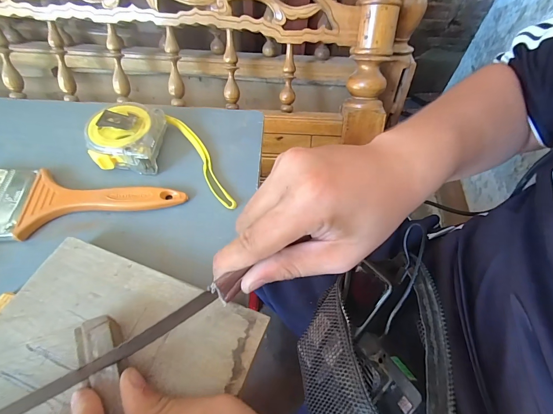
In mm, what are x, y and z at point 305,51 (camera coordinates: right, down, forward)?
(62, -338, 658)

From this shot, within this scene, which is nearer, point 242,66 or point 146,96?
point 242,66

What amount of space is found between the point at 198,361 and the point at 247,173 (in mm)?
165

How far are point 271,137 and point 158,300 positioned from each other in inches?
17.91

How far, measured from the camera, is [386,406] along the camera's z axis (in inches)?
10.19

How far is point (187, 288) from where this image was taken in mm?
206

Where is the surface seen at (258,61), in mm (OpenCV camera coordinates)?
(-38, -305, 635)

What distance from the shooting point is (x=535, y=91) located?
0.27 meters

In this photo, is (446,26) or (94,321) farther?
(446,26)

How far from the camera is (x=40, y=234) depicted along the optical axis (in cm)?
24.4

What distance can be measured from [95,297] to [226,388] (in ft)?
0.34

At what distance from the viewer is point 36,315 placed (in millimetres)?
193

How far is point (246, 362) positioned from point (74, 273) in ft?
0.44

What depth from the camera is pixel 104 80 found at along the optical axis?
0.72 metres

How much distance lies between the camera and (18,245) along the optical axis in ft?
0.78

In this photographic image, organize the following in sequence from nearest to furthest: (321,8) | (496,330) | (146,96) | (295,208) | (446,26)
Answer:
1. (295,208)
2. (496,330)
3. (321,8)
4. (146,96)
5. (446,26)

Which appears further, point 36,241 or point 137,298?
point 36,241

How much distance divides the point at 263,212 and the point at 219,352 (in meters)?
0.09

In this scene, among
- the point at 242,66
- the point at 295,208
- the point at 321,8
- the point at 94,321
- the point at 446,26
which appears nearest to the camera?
the point at 295,208

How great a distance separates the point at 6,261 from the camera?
23.2 centimetres

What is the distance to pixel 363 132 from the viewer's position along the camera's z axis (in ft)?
1.91

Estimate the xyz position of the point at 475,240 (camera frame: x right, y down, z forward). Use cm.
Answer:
(20.1, 3.4, 30.6)

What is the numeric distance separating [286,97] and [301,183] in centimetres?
47.4
